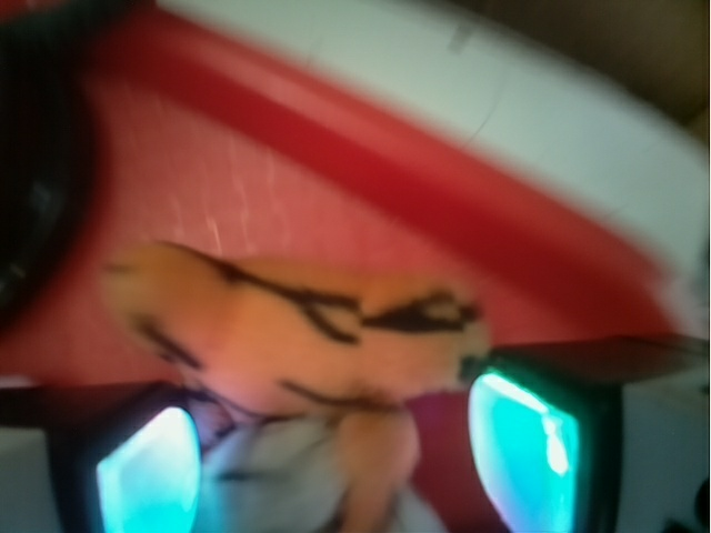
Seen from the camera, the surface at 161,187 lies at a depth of 0.098 metres.
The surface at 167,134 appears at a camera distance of 0.100 metres.
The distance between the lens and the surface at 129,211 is 0.097 metres.
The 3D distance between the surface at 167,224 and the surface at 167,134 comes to 0.026 metres.
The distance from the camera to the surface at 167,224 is 0.097 metres.
